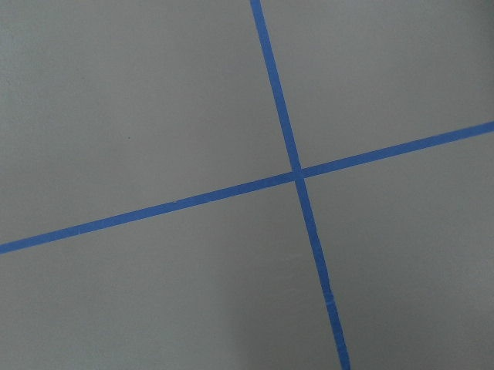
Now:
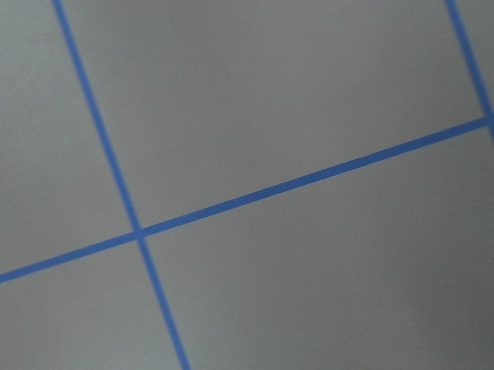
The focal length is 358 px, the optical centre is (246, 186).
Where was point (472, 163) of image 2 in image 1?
[279, 217]
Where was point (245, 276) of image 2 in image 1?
[50, 314]
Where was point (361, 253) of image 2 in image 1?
[167, 299]
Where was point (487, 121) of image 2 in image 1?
[296, 176]
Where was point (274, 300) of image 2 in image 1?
[78, 341]
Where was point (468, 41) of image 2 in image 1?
[282, 94]
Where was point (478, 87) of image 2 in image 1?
[289, 141]
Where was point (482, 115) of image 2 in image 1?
[292, 169]
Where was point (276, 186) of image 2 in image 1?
[87, 224]
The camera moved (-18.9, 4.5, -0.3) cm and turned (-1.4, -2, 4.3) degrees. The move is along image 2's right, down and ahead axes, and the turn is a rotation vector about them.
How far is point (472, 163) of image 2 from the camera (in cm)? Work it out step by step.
Match in image 1: (279, 217)
Lens distortion: small
With the camera's turn undone = (279, 217) rotated by (1.4, 2, -4.3) degrees = (293, 205)
Parallax in x = 293 - 472 = -179 px
Pixels from centre = 293 - 246 = 47 px
Depth = (focal length * move right - pixels from centre * move ahead) / parallax = (358 * (-18.9) - 47 * (-0.3)) / (-179) = (-6766.2 - (-14.1)) / (-179) = -6752.1 / (-179) = 37.7 cm
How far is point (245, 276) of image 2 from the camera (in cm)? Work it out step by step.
Match in image 1: (50, 314)
Lens distortion: small
With the camera's turn undone = (50, 314) rotated by (1.4, 2, -4.3) degrees = (77, 316)
Parallax in x = 77 - 245 = -168 px
Pixels from centre = 77 - 246 = -169 px
Depth = (focal length * move right - pixels from centre * move ahead) / parallax = (358 * (-18.9) - (-169) * (-0.3)) / (-168) = (-6766.2 - 50.7) / (-168) = -6816.9 / (-168) = 40.6 cm
